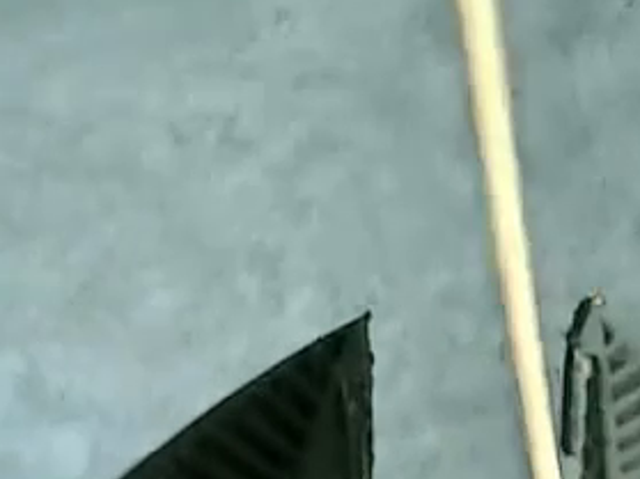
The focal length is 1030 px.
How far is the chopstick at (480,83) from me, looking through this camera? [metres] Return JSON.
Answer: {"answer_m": 0.173}
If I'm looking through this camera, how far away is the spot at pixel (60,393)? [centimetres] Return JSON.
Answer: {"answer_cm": 21.8}
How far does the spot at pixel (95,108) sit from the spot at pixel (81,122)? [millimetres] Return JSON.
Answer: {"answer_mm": 4}
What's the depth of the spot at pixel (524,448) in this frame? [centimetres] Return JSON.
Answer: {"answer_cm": 22.0}
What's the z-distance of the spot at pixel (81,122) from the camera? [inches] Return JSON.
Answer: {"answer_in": 7.2}
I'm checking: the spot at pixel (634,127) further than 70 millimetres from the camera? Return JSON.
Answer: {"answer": true}
